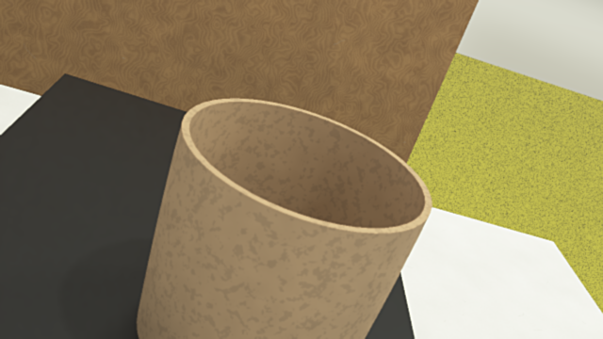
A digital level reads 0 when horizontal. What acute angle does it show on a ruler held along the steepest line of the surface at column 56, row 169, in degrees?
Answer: 0 deg
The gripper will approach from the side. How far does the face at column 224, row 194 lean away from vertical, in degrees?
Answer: 1 deg
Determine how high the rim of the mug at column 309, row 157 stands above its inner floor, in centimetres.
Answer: 7.3 centimetres
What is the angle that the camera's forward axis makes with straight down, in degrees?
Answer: 66 deg
